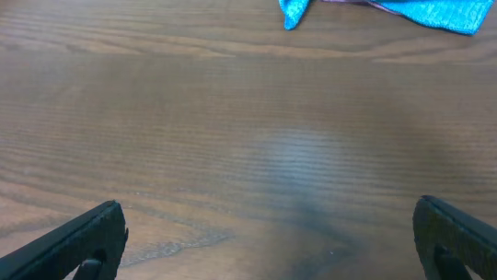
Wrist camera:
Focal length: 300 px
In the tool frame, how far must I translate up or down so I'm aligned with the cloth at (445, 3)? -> 4.6 centimeters up.
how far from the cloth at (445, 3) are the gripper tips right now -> 33.3 centimeters.
